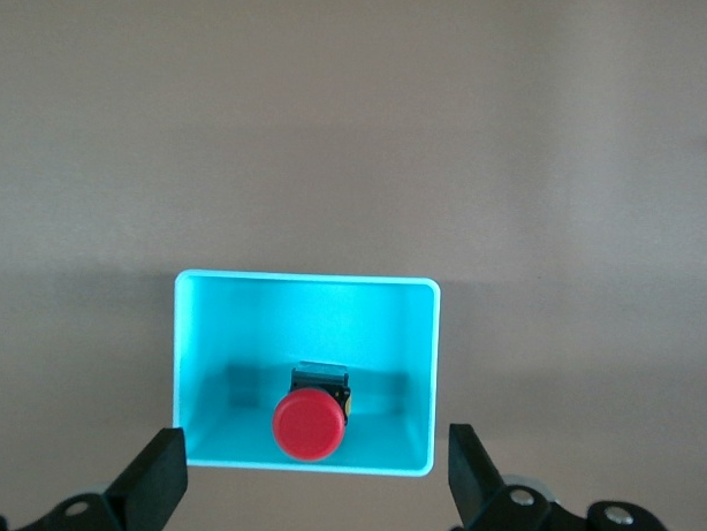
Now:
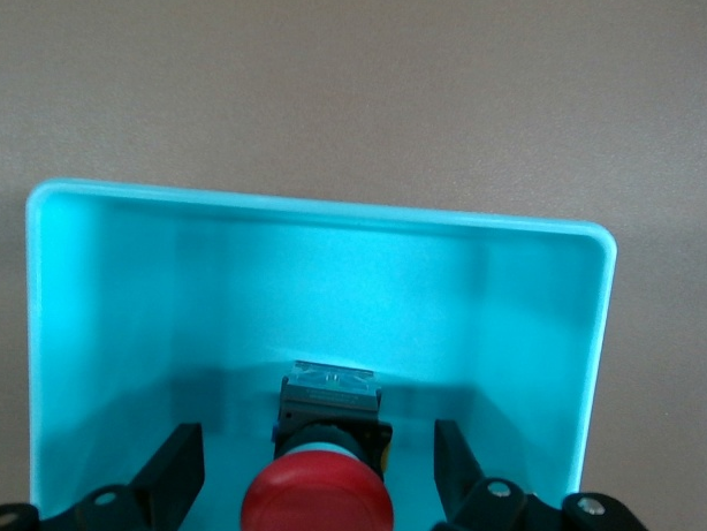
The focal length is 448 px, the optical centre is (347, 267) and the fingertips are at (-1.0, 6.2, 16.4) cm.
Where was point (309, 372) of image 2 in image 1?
[307, 366]
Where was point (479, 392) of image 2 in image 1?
[408, 376]
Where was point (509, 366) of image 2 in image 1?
[415, 357]
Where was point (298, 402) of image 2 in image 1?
[301, 378]
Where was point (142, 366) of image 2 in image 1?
[215, 364]
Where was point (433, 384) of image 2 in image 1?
[381, 372]
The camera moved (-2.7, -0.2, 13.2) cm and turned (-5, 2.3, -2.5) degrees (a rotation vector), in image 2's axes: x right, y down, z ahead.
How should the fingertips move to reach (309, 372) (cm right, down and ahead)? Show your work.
In image 1: (307, 366)
Lens distortion: small
Corrected for the turn = (307, 366) rotated by (5, -2.3, 2.5) degrees = (286, 324)
Shift in y = 324 − 372 = -48 px
Pixels from centre = 324 − 267 = 57 px
Depth = (focal length × move down − pixels from centre × move ahead) ÷ shift = (448 × (-0.2) − 57 × 13.2) ÷ (-48) = (-89.6 − 752.4) ÷ (-48) = -842 ÷ (-48) = 17.5 cm
Right of the camera = (x − centre x) × depth ÷ focal length = (309 − 347) × 17.5 ÷ 448 = -1.5 cm
Down from the camera = (y − centre y) × depth ÷ focal length = (372 − 267) × 17.5 ÷ 448 = 4.1 cm
Offset = (right, down, depth) − fingertips = (-1.5, 4.1, 17.5) − (-1.0, 6.2, 16.4) = (-0.5, -2.1, 1.1) cm
Between the fingers? no
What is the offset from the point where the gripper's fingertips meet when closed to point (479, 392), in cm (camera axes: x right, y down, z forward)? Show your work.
In image 1: (408, 376)
Lens distortion: small
Corrected for the turn = (408, 376) rotated by (5, -2.3, 2.5) degrees = (385, 337)
Shift in x = 385 − 479 = -94 px
Pixels from centre = 385 − 347 = 38 px
Depth = (focal length × move right − pixels from centre × move ahead) ÷ shift = (448 × (-2.7) − 38 × 13.2) ÷ (-94) = (-1209.6 − 501.6) ÷ (-94) = -1711.2 ÷ (-94) = 18.2 cm
Right of the camera = (x − centre x) × depth ÷ focal length = (479 − 347) × 18.2 ÷ 448 = 5.4 cm
Down from the camera = (y − centre y) × depth ÷ focal length = (392 − 267) × 18.2 ÷ 448 = 5.1 cm
Offset = (right, down, depth) − fingertips = (5.4, 5.1, 18.2) − (-1.0, 6.2, 16.4) = (6.4, -1.1, 1.8) cm
Between the fingers? no
